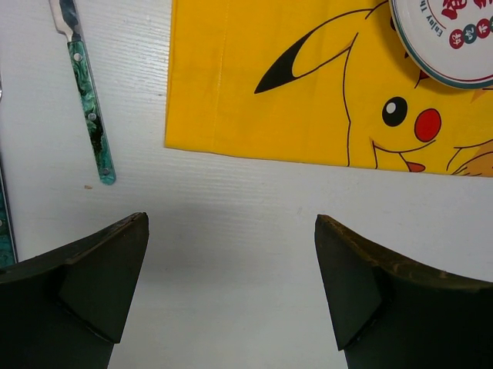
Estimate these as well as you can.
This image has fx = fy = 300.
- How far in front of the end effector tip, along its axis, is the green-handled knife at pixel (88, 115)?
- That'd be 11.8 centimetres.
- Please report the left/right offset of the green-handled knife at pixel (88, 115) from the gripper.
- Estimate: 12.0 centimetres to the left.
